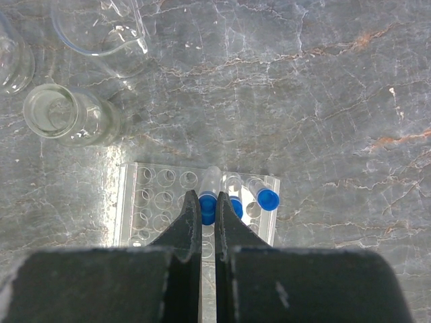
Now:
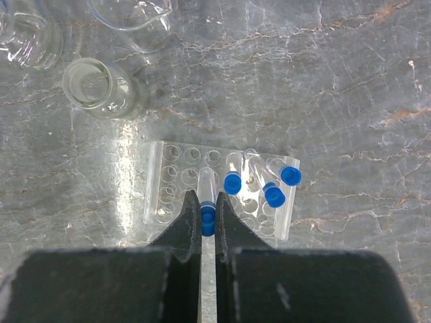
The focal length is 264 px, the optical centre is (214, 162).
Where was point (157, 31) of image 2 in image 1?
[134, 56]
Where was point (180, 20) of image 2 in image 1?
[158, 45]
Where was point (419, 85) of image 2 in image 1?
[401, 112]
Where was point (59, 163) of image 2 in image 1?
[26, 193]
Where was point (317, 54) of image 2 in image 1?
[298, 80]
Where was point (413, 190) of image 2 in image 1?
[401, 218]
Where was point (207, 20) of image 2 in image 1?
[186, 45]
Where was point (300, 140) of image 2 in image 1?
[283, 167]
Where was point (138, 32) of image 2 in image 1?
[113, 56]
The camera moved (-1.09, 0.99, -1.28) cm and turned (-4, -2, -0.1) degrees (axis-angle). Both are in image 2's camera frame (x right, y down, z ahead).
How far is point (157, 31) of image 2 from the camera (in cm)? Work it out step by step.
Same point in image 1: (134, 56)
Lens distortion: small
Corrected for the turn = (134, 56) rotated by (4, 2, 0.1) degrees = (142, 35)
Disparity in x = 142 - 157 = -15 px
Pixels from centre = 142 - 214 = -72 px
Depth = (focal length * move right - pixels from centre * move ahead) / disparity = (264 * (-1.09) - (-72) * (-1.28)) / (-15) = (-287.76 - 92.16) / (-15) = -379.92 / (-15) = 25.3 cm
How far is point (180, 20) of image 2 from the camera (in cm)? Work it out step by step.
Same point in image 1: (158, 45)
Lens distortion: small
Corrected for the turn = (158, 45) rotated by (4, 2, 0.1) degrees = (166, 23)
Disparity in x = 166 - 180 = -14 px
Pixels from centre = 166 - 214 = -48 px
Depth = (focal length * move right - pixels from centre * move ahead) / disparity = (264 * (-1.09) - (-48) * (-1.28)) / (-14) = (-287.76 - 61.44) / (-14) = -349.2 / (-14) = 24.9 cm
